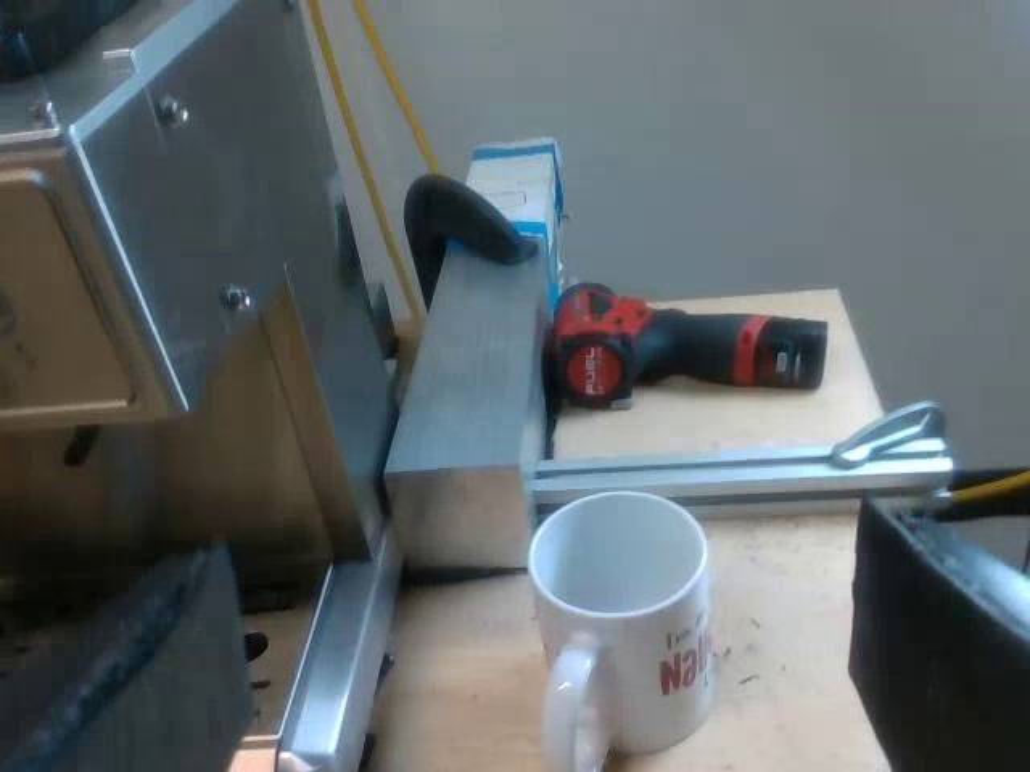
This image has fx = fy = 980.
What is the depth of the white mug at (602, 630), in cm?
43.7
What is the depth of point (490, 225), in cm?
75.8
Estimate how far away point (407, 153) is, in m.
1.35
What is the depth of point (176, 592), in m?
0.09
